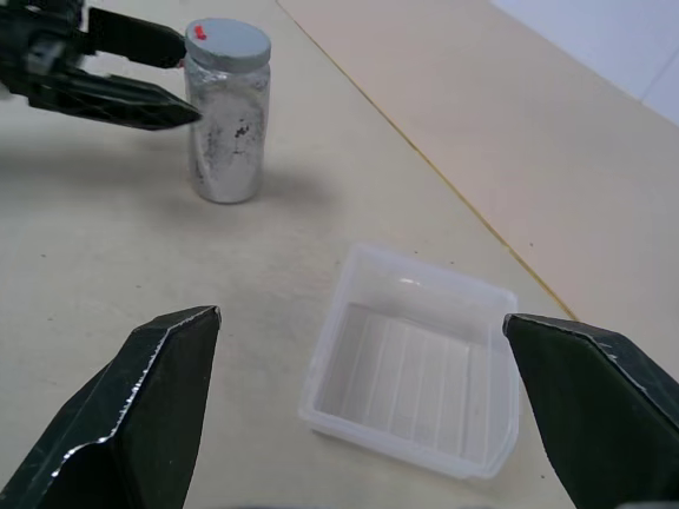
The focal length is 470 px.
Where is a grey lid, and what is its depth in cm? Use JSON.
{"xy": [231, 46], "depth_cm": 26.7}
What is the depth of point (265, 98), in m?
0.29
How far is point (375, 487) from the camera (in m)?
0.22
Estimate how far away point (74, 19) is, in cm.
26.5
